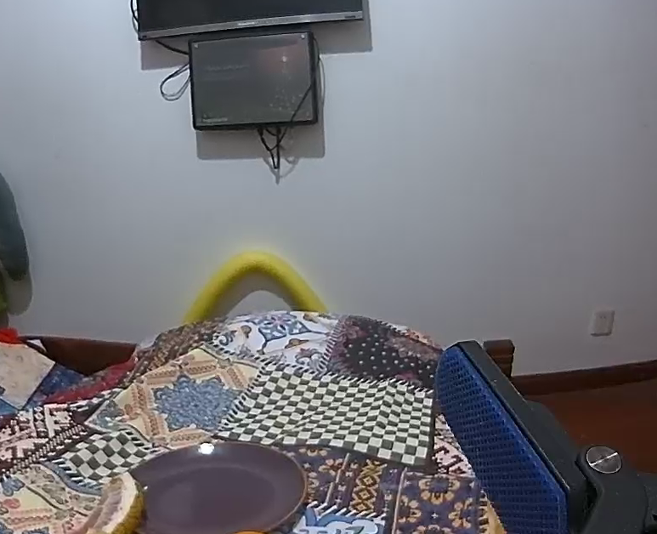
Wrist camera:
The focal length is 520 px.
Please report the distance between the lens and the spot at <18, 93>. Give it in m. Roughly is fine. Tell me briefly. 1.6 m.
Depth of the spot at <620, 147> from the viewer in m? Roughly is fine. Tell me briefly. That's 1.6 m.
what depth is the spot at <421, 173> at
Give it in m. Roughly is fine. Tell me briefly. Looks like 1.6 m.
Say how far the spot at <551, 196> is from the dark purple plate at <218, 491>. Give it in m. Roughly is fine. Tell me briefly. I'd say 1.5 m.
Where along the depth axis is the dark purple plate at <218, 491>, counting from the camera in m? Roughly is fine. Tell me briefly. The depth is 0.5 m.
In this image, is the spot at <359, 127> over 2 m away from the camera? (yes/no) No.
